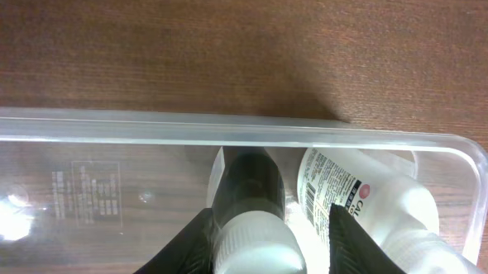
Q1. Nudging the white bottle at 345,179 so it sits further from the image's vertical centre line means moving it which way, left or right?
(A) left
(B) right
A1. B

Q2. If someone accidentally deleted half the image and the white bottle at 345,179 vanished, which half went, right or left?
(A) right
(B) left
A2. A

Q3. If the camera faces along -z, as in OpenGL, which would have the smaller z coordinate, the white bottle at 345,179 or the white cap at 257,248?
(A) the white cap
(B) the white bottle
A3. B

